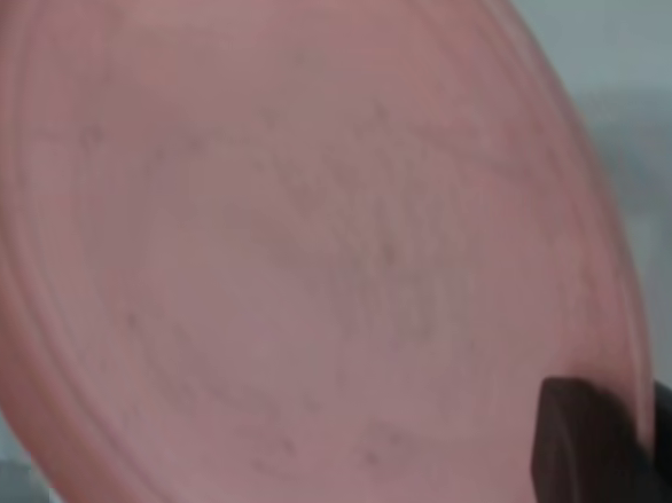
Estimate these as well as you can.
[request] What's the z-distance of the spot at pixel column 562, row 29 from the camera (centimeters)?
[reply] 25.8 cm
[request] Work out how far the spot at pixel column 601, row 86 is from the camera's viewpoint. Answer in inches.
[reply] 9.6 in
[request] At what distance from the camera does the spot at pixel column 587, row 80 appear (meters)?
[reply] 0.247 m
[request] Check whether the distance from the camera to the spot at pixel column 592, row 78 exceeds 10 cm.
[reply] yes
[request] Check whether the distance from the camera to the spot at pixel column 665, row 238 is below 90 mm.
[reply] no
